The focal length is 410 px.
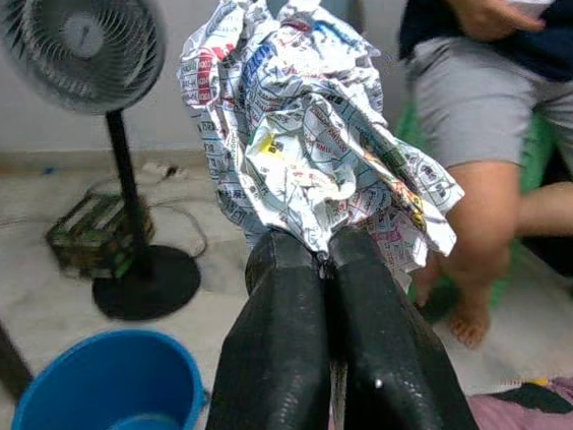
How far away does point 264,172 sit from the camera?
0.322 ft

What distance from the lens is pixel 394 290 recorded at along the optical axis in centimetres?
6.9

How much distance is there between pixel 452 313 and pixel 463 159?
51.4 centimetres

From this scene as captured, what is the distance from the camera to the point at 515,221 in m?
0.674

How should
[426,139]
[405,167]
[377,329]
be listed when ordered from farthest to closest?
[426,139]
[405,167]
[377,329]

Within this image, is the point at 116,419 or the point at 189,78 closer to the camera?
the point at 189,78

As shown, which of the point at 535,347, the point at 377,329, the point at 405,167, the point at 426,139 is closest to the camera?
the point at 377,329

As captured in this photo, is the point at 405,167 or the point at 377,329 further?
the point at 405,167

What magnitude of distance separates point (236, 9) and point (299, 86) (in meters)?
0.031

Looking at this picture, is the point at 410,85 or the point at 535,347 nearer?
the point at 410,85

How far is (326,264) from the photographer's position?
83mm

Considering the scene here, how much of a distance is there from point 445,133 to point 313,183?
0.689 metres

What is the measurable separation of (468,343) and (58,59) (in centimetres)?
102.9

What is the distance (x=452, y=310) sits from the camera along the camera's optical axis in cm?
106.4

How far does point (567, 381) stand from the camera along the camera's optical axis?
0.507 meters

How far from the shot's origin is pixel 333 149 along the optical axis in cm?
10.2

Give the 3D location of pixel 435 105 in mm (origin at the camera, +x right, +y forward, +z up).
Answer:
(269, 751, 198)

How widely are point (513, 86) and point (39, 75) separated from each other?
31.50 inches

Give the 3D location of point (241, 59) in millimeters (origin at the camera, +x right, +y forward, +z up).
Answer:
(-12, 113, 42)

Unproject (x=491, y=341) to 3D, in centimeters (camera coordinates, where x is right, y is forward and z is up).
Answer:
(50.8, 102.4, -31.3)

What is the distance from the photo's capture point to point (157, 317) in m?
1.019

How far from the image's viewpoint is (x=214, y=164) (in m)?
0.103
